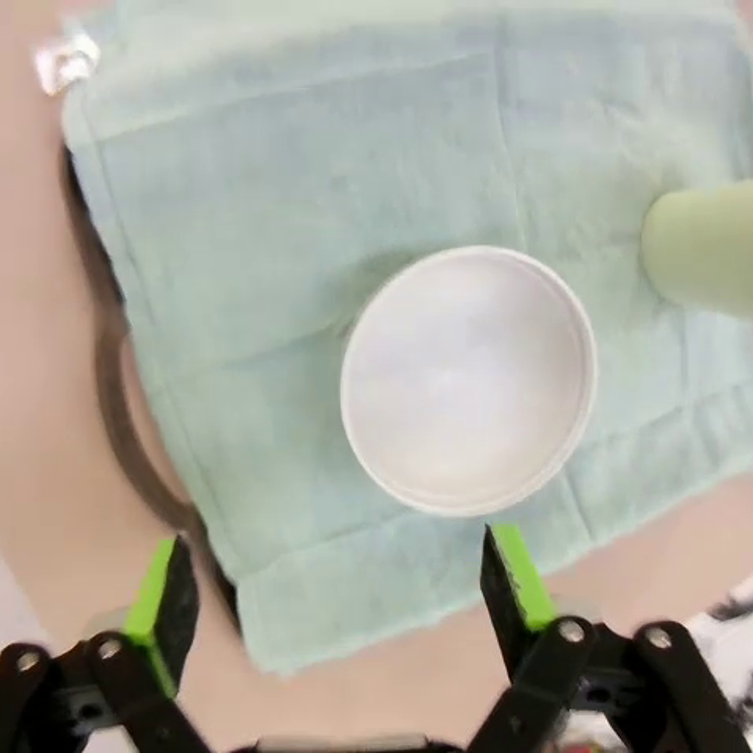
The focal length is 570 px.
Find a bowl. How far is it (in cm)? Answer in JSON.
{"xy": [469, 381], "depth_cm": 28.0}
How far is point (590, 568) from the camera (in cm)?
34.7
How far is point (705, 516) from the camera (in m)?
0.366
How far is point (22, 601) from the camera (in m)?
0.261
